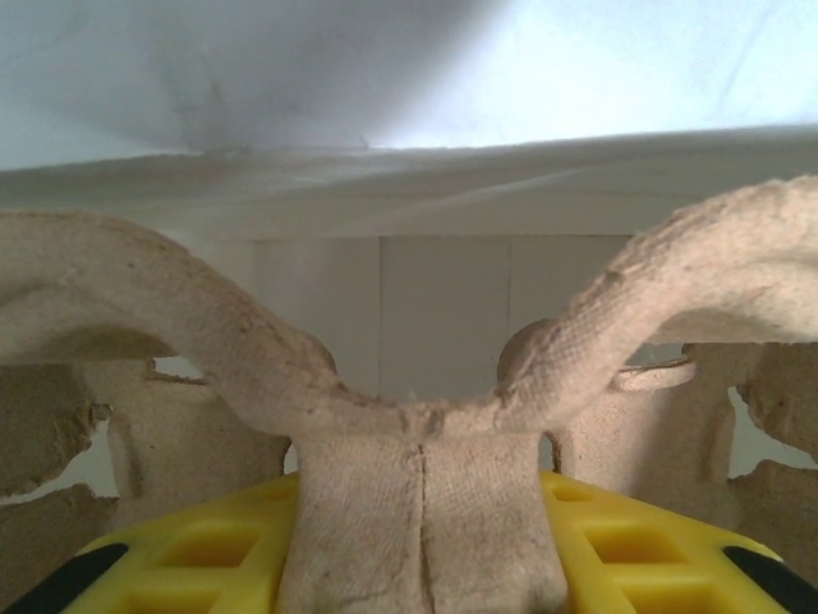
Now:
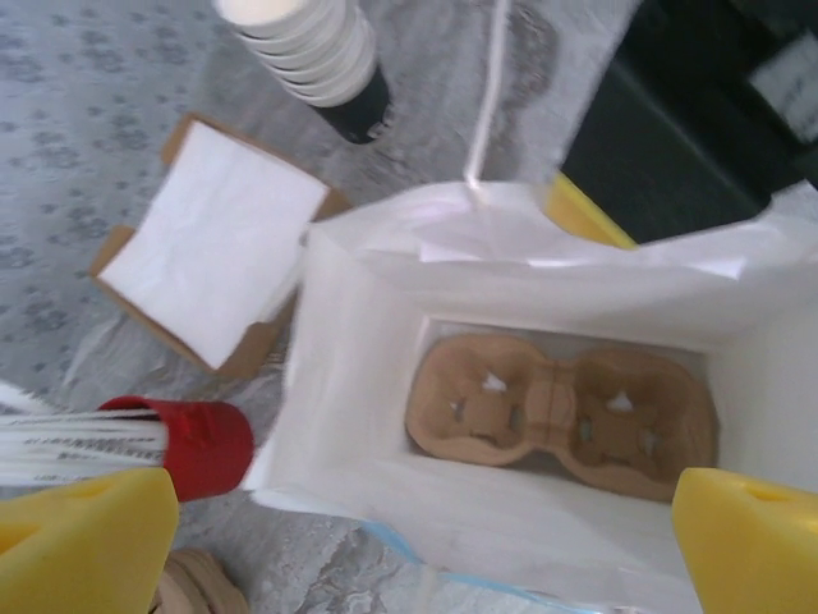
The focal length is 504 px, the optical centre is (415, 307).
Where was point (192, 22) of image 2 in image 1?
out of view
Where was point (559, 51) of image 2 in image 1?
out of view
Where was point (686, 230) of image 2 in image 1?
moved
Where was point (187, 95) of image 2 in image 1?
out of view
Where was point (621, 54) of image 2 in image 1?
moved
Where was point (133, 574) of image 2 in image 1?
on the gripper
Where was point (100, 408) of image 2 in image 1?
out of view
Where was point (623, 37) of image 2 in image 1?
moved
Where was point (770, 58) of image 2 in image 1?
moved
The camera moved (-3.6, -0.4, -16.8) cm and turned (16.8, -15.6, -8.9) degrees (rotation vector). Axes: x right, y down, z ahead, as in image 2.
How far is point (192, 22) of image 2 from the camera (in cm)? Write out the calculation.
Match in image 1: out of view, so can't triangulate
Depth by eye ≈ 61.1 cm
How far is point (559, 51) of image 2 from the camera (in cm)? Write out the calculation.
Match in image 1: out of view, so can't triangulate
Depth by eye ≈ 48.2 cm
